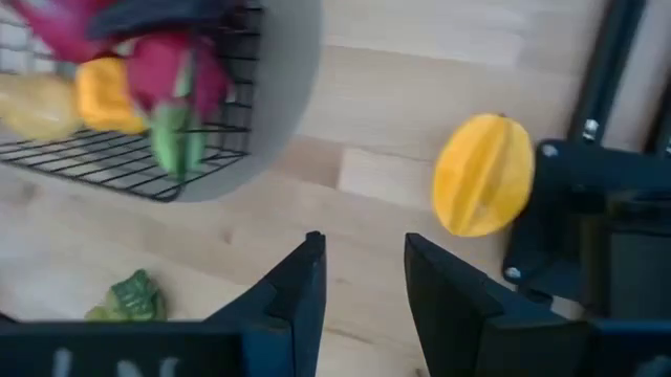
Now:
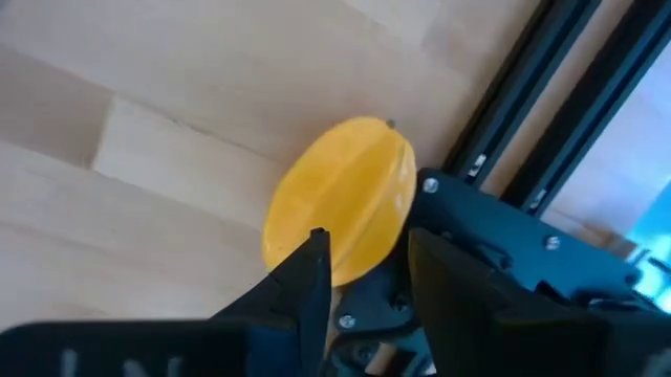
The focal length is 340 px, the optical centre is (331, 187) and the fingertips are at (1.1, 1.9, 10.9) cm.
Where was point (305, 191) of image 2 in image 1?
[448, 176]
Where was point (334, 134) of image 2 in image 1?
[460, 132]
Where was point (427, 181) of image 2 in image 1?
[544, 148]
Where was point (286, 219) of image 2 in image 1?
[442, 198]
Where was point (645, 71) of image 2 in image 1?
out of view
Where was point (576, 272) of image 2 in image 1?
out of view
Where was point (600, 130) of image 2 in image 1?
out of view
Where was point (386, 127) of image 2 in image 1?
[497, 117]
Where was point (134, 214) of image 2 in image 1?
[361, 211]
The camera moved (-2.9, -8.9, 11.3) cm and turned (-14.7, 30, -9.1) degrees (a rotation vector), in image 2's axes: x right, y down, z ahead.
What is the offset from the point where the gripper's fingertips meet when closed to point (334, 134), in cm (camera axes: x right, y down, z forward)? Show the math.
In image 1: (460, 132)
Lens distortion: small
Without the rotation = (460, 132) rotated by (14.7, -30, 9.1) degrees = (292, 49)
Shift in y = 49 - 134 = -85 px
Pixels from centre = 49 - 187 = -138 px
Depth = (focal length × move down - pixels from centre × move ahead) / shift = (340 × (-8.9) - (-138) × 11.3) / (-85) = (-3026 - (-1559.4)) / (-85) = -1466.6 / (-85) = 17.3 cm
Right of the camera = (x - centre x) × depth / focal length = (334 - 331) × 17.3 / 340 = 0.2 cm
Down from the camera = (y - centre y) × depth / focal length = (134 - 187) × 17.3 / 340 = -2.7 cm
Offset = (right, down, depth) - fingertips = (0.2, -2.7, 17.3) - (1.1, 1.9, 10.9) = (-0.9, -4.6, 6.4) cm
Between the fingers? no
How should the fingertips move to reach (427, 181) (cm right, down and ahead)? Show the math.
In image 1: (544, 148)
Lens distortion: small
Without the rotation = (544, 148) rotated by (14.7, -30, 9.1) degrees = (357, 85)
Shift in y = 85 - 181 = -96 px
Pixels from centre = 85 - 187 = -102 px
Depth = (focal length × move down - pixels from centre × move ahead) / shift = (340 × (-8.9) - (-102) × 11.3) / (-96) = (-3026 - (-1152.6)) / (-96) = -1873.4 / (-96) = 19.5 cm
Right of the camera = (x - centre x) × depth / focal length = (427 - 331) × 19.5 / 340 = 5.5 cm
Down from the camera = (y - centre y) × depth / focal length = (181 - 187) × 19.5 / 340 = -0.3 cm
Offset = (right, down, depth) - fingertips = (5.5, -0.3, 19.5) - (1.1, 1.9, 10.9) = (4.4, -2.2, 8.6) cm
Between the fingers? no
